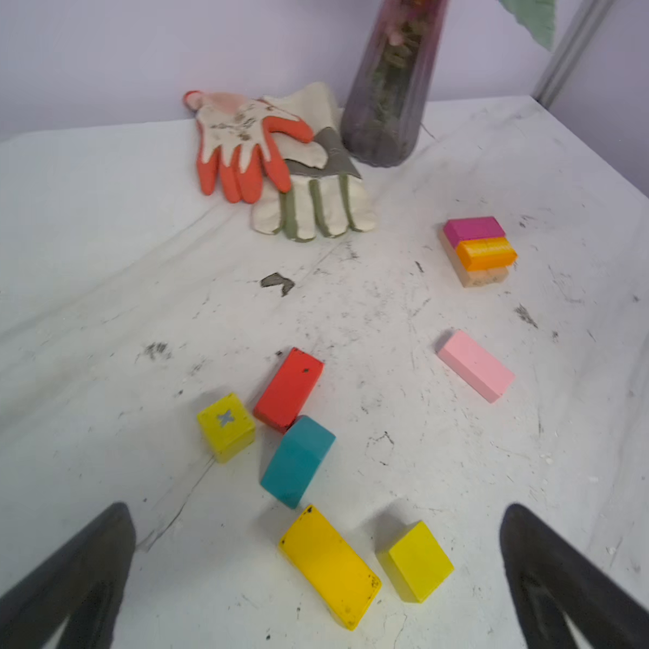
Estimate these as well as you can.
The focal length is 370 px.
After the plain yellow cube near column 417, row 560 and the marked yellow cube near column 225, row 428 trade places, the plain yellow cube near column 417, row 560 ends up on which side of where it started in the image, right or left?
left
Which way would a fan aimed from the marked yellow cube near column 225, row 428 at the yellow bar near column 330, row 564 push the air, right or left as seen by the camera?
right
